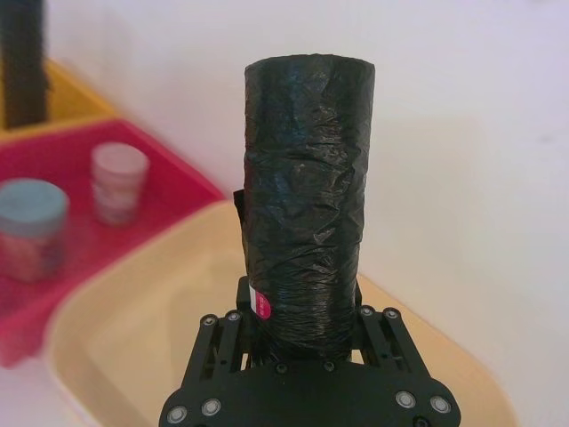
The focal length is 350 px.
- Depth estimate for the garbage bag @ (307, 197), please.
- Roughly 112 millimeters.
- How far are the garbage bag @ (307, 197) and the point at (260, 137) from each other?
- Roughly 25 millimeters.
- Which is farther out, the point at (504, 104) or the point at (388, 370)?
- The point at (504, 104).
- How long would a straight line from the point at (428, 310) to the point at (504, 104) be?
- Roughly 205 millimeters.
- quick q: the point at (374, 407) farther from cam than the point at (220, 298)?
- No.
